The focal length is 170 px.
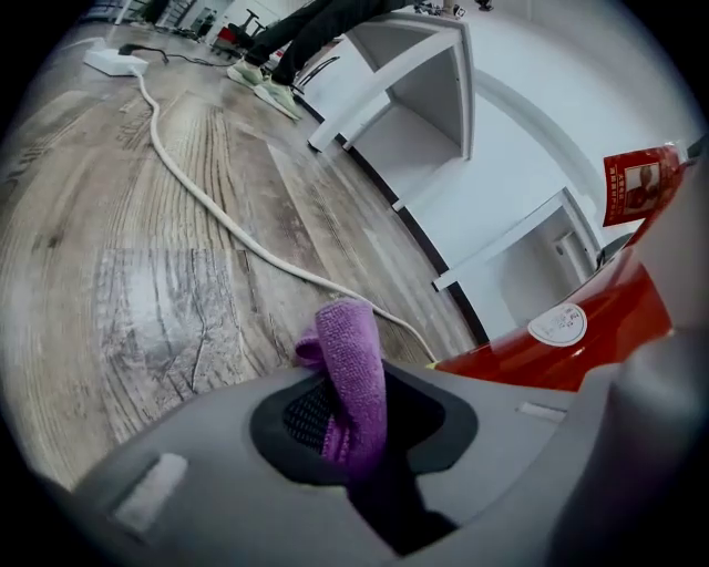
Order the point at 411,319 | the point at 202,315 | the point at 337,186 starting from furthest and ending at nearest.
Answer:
1. the point at 337,186
2. the point at 411,319
3. the point at 202,315

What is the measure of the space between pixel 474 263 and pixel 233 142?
806 mm

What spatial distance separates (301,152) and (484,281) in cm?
125.3

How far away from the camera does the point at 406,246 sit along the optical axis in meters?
0.716

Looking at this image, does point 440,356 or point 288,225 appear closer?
point 288,225

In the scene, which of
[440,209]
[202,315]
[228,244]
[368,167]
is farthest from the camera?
[368,167]

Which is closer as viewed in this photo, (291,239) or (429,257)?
(291,239)

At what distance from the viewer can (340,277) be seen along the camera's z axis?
0.212 m

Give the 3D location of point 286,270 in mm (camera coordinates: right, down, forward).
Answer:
(-64, -8, 146)

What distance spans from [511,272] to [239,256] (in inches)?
54.14

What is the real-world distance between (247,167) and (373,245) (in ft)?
0.937

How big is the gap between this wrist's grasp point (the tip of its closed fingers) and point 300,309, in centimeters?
6.8

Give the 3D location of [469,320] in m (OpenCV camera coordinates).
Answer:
(0.808, 0.298, 1.058)

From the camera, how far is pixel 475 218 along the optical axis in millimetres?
999

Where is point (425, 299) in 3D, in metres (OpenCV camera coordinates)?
(0.208, 0.061, 0.481)

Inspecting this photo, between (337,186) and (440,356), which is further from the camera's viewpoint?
(337,186)

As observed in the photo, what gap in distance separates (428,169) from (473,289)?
97.5cm

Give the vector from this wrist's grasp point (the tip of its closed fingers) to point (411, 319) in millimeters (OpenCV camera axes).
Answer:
(99, 25, 205)

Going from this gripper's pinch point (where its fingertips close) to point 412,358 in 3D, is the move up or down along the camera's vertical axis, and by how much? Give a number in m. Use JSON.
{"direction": "down", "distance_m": 0.065}

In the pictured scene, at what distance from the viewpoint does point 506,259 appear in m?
0.906

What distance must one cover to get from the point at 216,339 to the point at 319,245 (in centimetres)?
16.1

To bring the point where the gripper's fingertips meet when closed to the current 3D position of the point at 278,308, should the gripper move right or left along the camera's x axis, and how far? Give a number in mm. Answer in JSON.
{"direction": "left", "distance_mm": 68}

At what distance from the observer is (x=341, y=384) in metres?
0.081

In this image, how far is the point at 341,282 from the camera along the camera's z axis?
0.676 feet

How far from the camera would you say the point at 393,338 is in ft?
0.734

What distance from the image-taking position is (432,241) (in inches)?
46.12

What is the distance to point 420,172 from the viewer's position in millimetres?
1164
